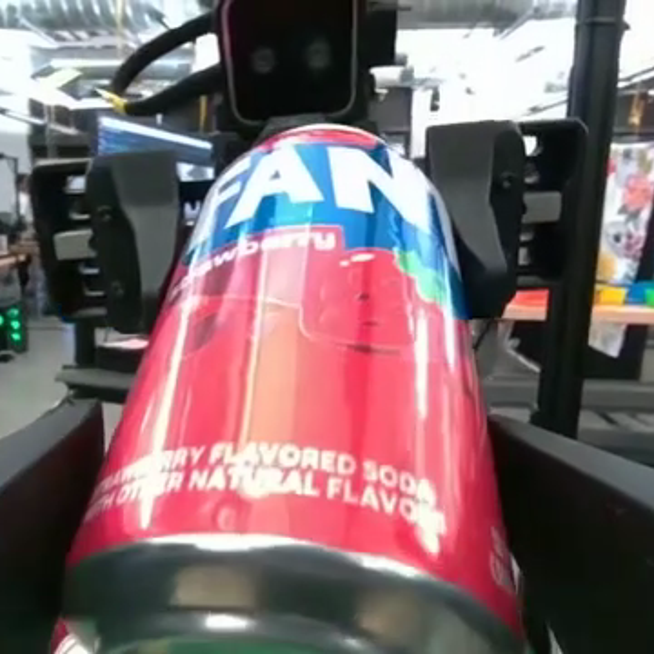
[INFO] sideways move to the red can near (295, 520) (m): left 0.004
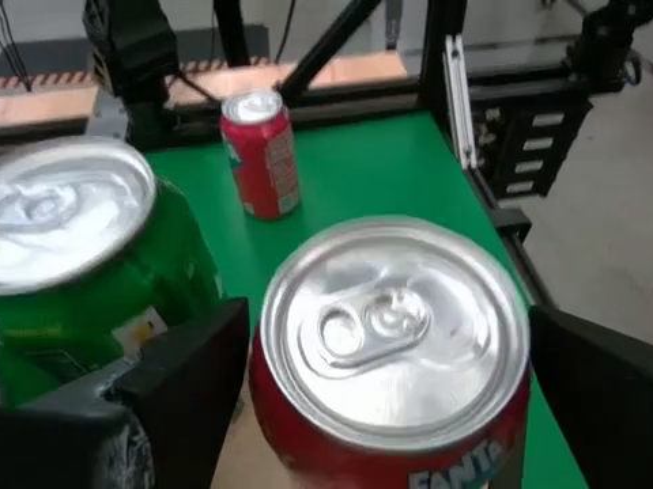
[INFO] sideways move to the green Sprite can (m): left 0.075
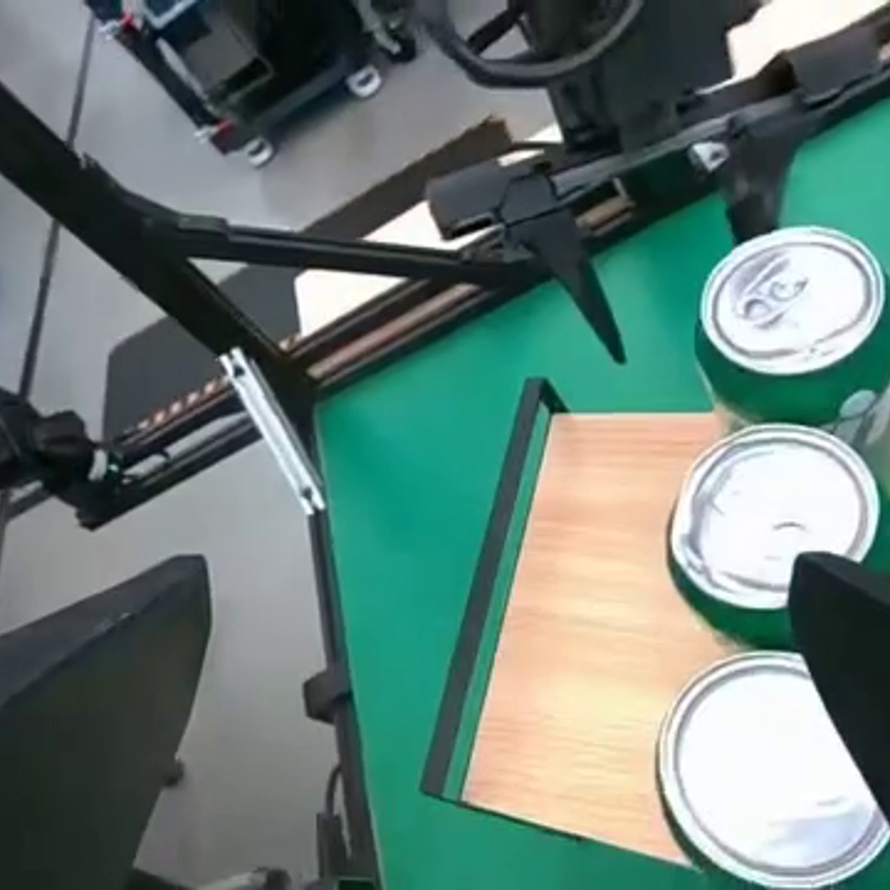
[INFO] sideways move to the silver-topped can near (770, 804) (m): right 0.073
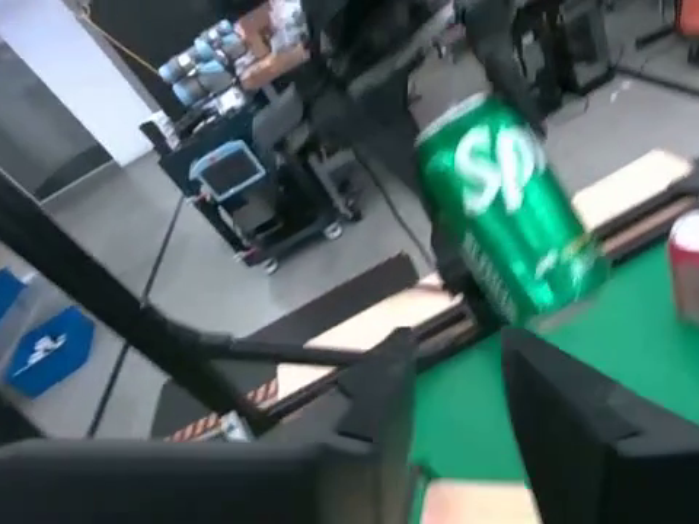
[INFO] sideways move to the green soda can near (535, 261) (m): right 0.055
